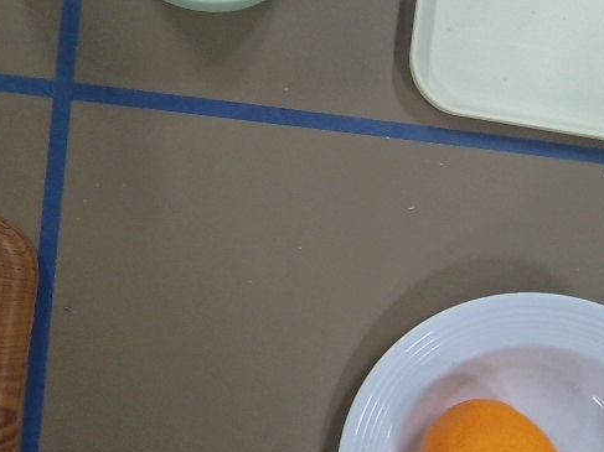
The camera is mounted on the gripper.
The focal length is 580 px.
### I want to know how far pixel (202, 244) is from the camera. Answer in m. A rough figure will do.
0.34 metres, roughly.

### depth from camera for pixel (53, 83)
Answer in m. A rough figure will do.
0.33 metres, roughly.

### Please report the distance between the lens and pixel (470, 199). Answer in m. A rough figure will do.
Maybe 0.36 metres.

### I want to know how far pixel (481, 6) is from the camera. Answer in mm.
Somewhere near 361 millimetres.

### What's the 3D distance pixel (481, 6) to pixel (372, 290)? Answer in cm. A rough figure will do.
Estimated: 19 centimetres.

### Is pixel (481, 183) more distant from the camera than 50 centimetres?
no

